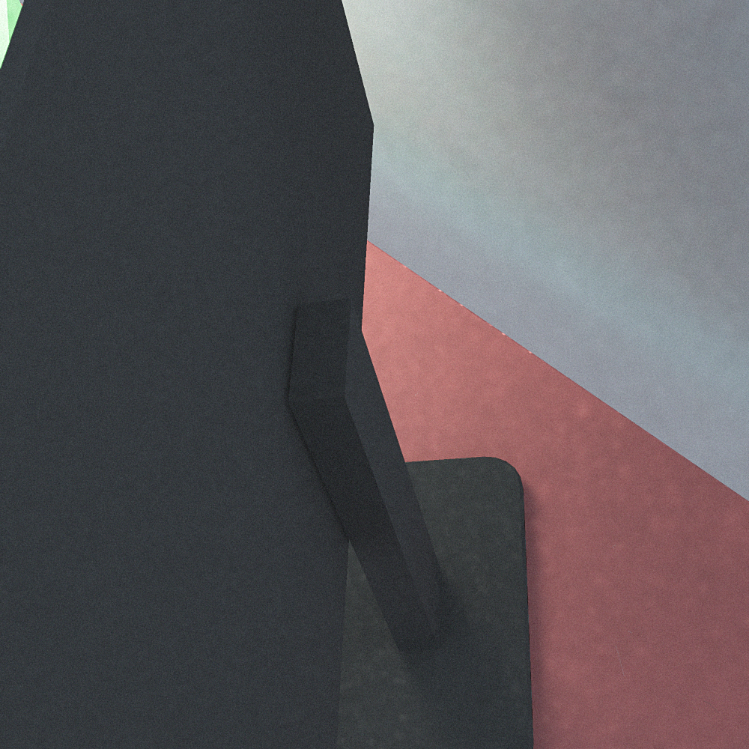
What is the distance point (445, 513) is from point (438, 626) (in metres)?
0.081

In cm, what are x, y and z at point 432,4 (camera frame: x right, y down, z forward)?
(4.0, -25.4, 80.3)

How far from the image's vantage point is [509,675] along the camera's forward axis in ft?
2.281

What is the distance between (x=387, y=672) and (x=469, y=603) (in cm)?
6.6

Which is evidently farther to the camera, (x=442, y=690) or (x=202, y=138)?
(x=442, y=690)

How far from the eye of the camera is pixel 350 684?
2.334 ft

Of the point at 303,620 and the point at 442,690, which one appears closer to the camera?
the point at 303,620

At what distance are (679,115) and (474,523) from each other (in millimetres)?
283

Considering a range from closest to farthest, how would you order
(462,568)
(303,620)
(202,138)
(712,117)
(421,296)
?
(202,138) → (303,620) → (712,117) → (462,568) → (421,296)

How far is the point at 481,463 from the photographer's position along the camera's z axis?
78.6 cm

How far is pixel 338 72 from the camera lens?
27.06 inches

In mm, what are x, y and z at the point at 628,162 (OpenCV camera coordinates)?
(163, -136, 750)

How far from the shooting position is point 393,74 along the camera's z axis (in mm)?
910

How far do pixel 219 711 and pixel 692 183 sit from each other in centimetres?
46.7

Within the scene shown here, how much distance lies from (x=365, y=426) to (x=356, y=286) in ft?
0.543

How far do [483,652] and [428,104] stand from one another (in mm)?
423

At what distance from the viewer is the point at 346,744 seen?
69.0 centimetres

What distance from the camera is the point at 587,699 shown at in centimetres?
68.8

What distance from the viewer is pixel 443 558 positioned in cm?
75.0

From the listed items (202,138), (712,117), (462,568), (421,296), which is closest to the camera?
(202,138)

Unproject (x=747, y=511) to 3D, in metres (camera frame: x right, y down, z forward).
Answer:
(0.236, 0.086, 0.739)

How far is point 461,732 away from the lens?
68.1 cm
